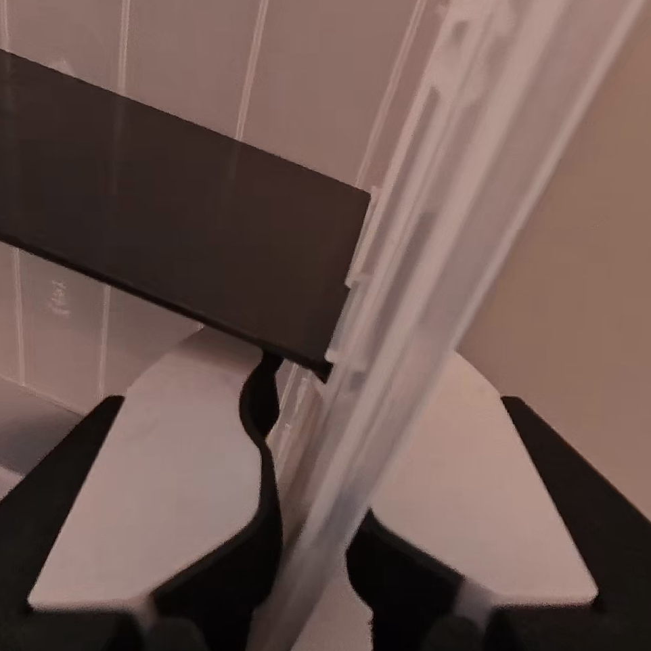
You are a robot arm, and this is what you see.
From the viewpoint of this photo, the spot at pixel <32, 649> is 5.8 centimeters away.
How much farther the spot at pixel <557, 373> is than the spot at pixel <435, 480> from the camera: 12.7 centimeters.
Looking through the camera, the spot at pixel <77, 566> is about 6.7 centimeters away.
